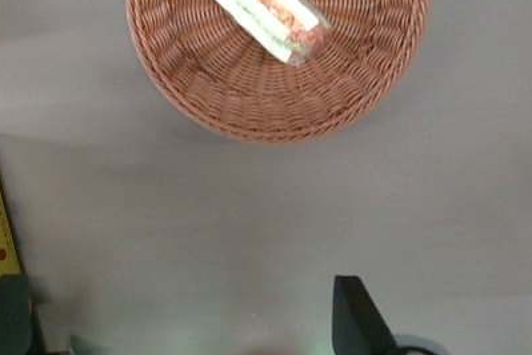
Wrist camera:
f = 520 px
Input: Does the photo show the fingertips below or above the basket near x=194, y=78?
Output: below
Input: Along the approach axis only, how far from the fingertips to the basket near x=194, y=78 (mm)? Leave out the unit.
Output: 410
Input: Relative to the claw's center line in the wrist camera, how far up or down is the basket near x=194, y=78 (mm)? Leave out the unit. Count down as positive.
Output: -28
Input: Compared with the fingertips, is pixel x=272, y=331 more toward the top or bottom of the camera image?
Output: bottom
